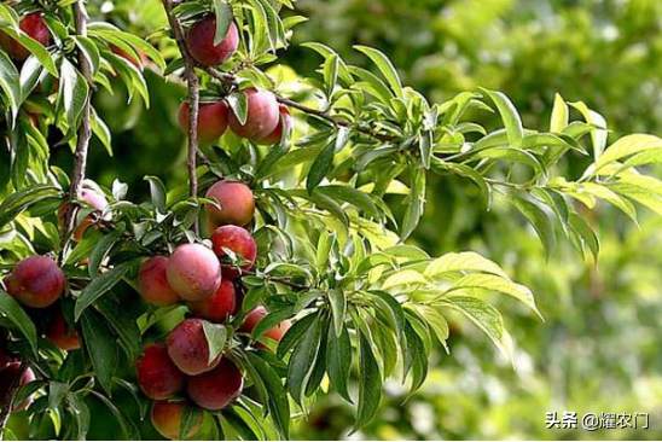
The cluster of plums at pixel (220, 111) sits 158 centimetres from the camera.
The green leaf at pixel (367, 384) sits 152 centimetres from the camera.
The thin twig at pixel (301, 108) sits 162 centimetres from the camera.
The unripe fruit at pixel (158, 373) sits 152 centimetres from the camera.
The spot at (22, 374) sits 156 centimetres from the camera.
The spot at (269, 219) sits 163 centimetres from the camera.
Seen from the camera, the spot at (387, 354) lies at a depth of 154 centimetres.
